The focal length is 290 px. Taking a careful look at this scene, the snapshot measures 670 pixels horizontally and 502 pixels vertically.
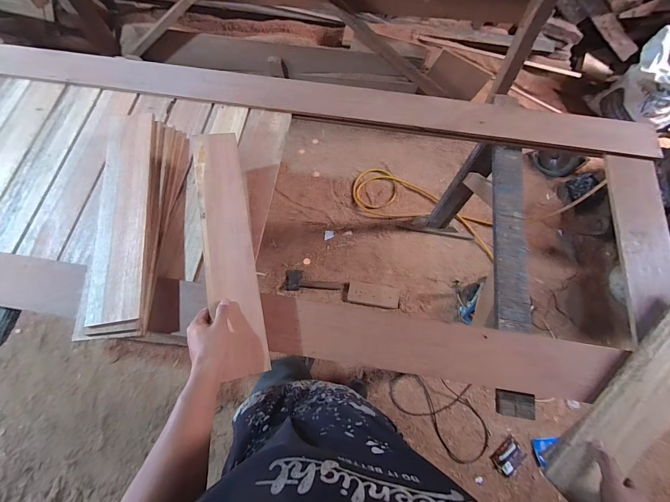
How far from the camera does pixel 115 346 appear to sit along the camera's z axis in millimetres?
1330

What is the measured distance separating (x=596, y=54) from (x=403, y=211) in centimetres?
152.6

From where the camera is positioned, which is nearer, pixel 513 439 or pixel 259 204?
pixel 259 204

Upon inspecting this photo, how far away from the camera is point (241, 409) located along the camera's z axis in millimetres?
586

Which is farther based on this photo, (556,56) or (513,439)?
(556,56)

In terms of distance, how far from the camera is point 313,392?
1.849 feet

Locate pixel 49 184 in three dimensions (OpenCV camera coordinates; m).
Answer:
(-0.775, -0.180, 0.797)

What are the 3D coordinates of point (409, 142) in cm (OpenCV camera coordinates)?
(41.9, -60.8, 164.6)

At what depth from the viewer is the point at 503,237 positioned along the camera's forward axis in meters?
0.783

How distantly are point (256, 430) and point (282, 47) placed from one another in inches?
67.45

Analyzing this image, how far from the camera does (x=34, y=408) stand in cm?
125.4

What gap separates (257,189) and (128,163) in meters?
0.317

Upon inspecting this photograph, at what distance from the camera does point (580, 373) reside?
0.658 meters

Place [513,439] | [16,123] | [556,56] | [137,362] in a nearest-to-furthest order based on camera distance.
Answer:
1. [16,123]
2. [513,439]
3. [137,362]
4. [556,56]

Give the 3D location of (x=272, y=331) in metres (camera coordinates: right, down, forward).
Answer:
(-0.142, 0.183, 0.663)

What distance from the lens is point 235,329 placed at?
1.911ft

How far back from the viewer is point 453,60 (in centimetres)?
138.8

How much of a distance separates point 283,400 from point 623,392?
2.235 feet

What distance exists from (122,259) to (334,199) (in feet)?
3.794

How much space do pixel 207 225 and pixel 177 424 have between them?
0.380 meters

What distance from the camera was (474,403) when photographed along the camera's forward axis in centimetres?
126.1

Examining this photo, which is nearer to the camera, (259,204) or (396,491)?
(396,491)

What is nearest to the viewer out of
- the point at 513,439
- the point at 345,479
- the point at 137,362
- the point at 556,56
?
the point at 345,479
